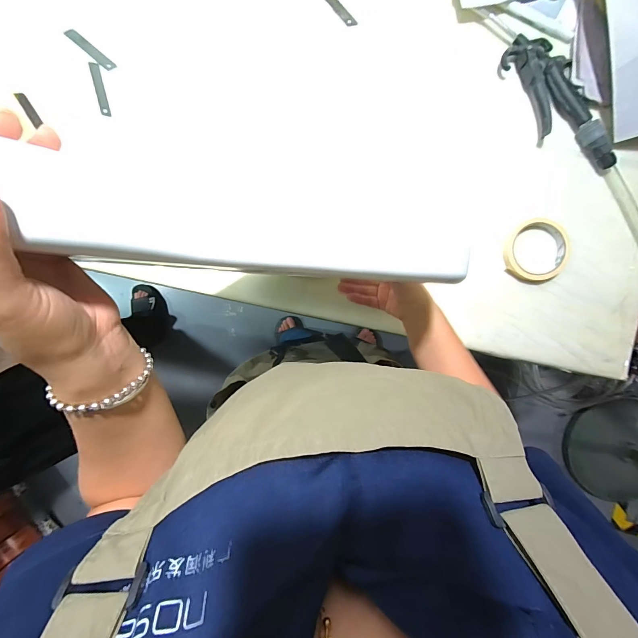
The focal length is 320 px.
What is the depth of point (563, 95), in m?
0.464
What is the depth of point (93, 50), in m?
0.501
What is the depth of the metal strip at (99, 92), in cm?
51.2
